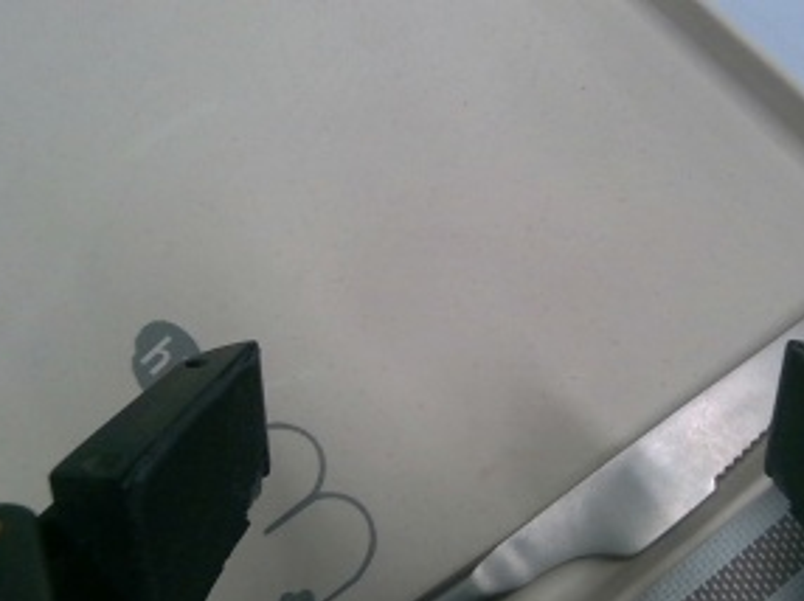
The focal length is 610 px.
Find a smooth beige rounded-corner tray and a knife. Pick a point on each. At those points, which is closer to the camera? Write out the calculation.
Smooth beige rounded-corner tray: at (507, 203), depth ≈ 17.6 cm
Knife: at (653, 484), depth ≈ 15.1 cm
Depths: 15.1 < 17.6
Answer: knife
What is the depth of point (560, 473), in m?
0.156
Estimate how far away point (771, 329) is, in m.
0.162
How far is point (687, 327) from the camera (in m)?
0.164
